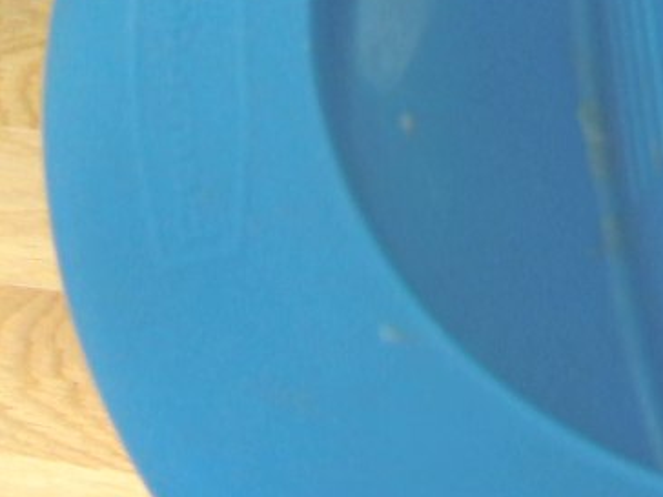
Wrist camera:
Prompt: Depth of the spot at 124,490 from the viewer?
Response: About 33.6 centimeters from the camera.

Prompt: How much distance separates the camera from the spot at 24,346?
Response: Approximately 34.7 centimeters.

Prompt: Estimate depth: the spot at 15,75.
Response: Maybe 36.5 centimeters.

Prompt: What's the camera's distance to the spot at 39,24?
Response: Depth: 36.8 centimeters.

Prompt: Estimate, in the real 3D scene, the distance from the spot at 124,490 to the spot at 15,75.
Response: roughly 13.8 centimeters

